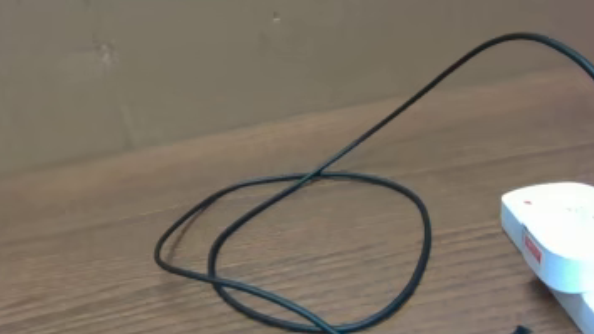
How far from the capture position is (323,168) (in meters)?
0.507

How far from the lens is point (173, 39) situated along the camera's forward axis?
0.587 meters

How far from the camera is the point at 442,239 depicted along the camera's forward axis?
0.404m

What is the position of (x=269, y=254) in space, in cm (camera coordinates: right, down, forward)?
(-2.2, 6.7, 41.8)

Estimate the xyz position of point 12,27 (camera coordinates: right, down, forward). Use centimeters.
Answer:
(-31.3, -15.4, 56.5)

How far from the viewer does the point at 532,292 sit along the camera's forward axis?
0.347m

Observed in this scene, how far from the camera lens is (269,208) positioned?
1.553 ft

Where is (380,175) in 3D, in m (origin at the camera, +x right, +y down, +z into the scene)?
(0.071, 0.008, 0.492)

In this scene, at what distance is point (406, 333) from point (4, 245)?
1.248 feet

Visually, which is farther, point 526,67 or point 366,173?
point 526,67

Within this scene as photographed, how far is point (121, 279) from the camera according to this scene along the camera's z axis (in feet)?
1.369

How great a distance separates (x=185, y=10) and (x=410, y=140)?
26.9 centimetres

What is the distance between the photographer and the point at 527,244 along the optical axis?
32.4 cm

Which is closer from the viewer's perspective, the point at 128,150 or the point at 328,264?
the point at 328,264

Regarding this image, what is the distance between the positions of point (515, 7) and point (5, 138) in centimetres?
59.4

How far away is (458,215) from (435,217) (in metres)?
0.017

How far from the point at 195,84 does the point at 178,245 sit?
0.231 metres

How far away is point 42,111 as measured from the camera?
0.610m

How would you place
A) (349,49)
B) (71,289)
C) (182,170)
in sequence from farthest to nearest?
(349,49) > (182,170) > (71,289)

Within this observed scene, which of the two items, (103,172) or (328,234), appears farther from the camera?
(103,172)

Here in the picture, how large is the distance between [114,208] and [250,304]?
0.213 meters

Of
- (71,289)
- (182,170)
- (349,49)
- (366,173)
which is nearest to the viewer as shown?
(71,289)

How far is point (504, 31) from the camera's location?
0.616m
